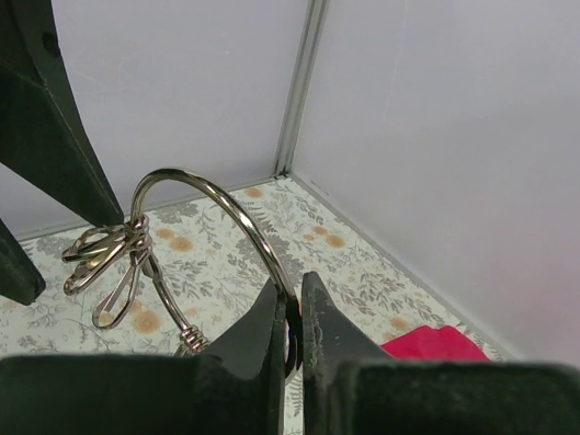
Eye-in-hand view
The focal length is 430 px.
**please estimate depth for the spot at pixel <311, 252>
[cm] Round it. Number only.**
83

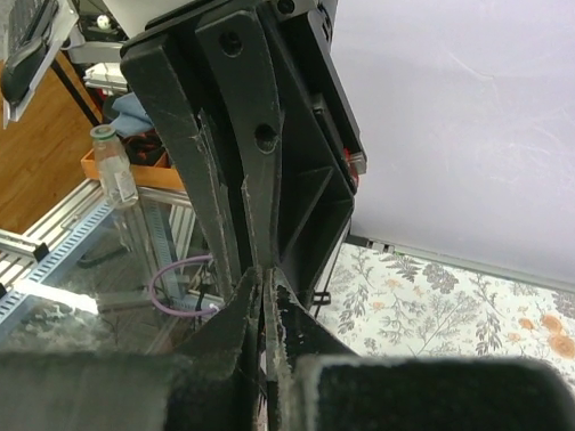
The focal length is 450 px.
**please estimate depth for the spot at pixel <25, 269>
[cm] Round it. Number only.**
78

